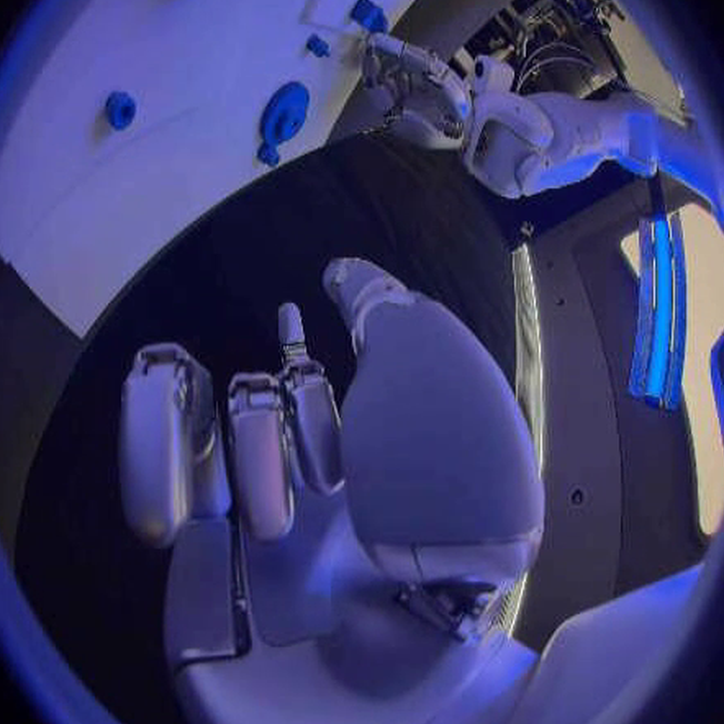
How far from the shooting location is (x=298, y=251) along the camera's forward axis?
25.4 cm

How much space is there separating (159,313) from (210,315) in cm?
4.9

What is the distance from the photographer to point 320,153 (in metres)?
0.293

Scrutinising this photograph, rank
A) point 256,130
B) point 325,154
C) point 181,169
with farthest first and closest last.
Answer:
point 325,154
point 256,130
point 181,169

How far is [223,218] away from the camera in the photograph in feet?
0.608

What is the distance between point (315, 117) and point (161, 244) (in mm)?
218

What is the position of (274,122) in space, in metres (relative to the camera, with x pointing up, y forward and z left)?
(0.179, 0.147, 0.080)

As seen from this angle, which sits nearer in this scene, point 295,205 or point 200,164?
point 200,164

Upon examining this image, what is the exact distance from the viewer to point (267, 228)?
0.225 meters

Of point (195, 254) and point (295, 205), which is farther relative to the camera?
point (295, 205)

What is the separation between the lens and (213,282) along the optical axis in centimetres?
17.9

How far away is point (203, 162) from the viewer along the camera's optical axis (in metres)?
0.121

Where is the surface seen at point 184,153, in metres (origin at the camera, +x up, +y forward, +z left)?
(0.119, 0.097, 0.126)

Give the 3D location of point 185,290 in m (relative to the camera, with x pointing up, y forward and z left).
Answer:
(0.052, 0.160, 0.162)

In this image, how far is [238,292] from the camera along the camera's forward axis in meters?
0.197

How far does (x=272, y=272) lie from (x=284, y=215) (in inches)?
2.69

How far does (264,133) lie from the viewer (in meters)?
0.150

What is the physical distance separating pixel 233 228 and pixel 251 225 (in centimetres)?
2.2

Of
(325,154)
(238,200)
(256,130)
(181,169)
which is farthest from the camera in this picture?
(325,154)

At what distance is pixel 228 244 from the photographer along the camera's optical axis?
190 millimetres

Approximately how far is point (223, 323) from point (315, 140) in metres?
0.254

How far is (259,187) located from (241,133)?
85 millimetres

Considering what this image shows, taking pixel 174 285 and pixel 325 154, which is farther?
pixel 325 154
